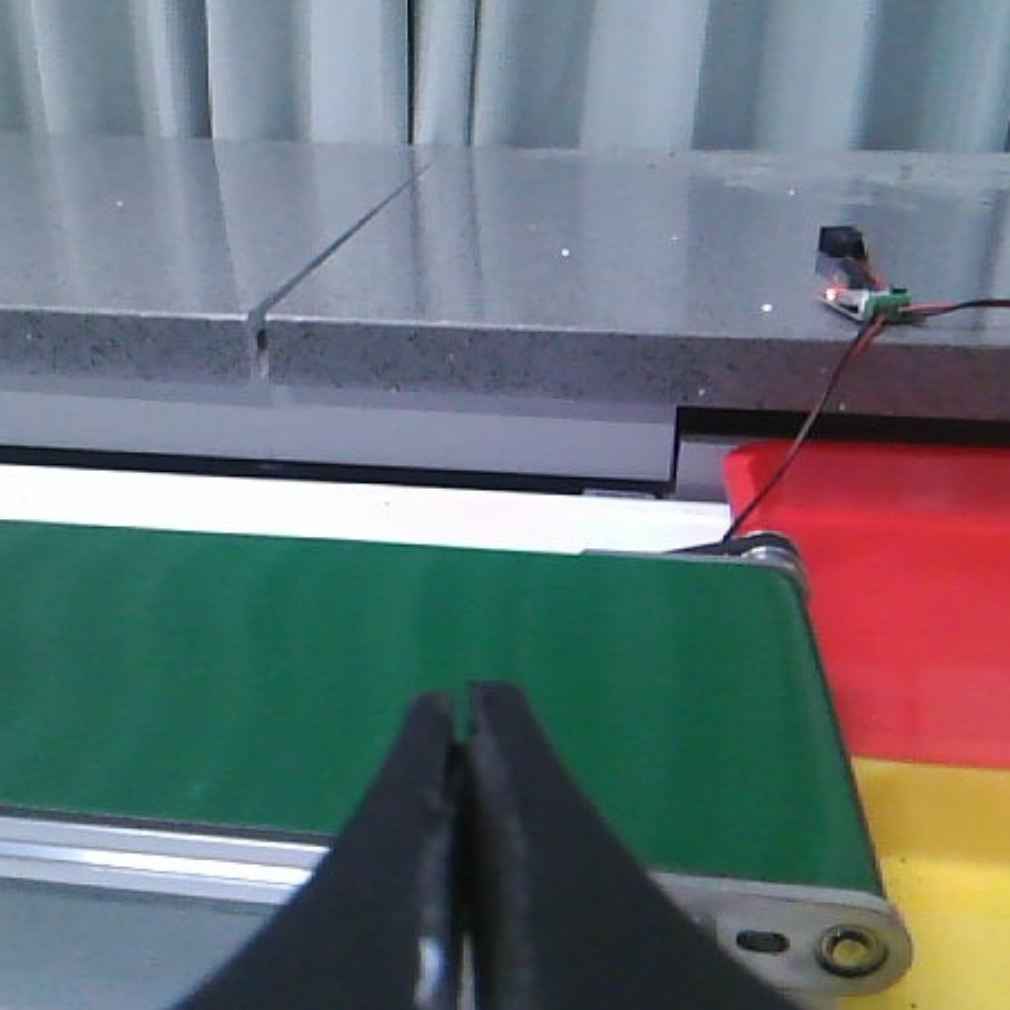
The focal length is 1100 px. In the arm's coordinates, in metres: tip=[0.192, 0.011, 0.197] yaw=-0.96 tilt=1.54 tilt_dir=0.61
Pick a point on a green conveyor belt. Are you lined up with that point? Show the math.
Green conveyor belt: at (128, 672)
Where the gripper would land, going straight down: below the picture
Offset right in the picture ~ -0.107 m
Offset up in the picture ~ 0.190 m
Picture right, in the arm's axes = (cos(yaw), sin(yaw)) = (cos(-0.96), sin(-0.96)) = (0.574, -0.819)
Picture up, in the arm's axes = (-sin(yaw), cos(yaw)) = (0.819, 0.574)
Move = offset right * picture right + offset up * picture up = -0.107 * (0.574, -0.819) + 0.190 * (0.819, 0.574) = (0.094, 0.197) m
Goal = tip + move = (0.192, 0.011) + (0.094, 0.197) = (0.286, 0.208) m
Length of the move = sqrt(0.094**2 + 0.197**2) = 0.218 m
Lined up (within 0.02 m)? 0.218 >= 0.02, so no
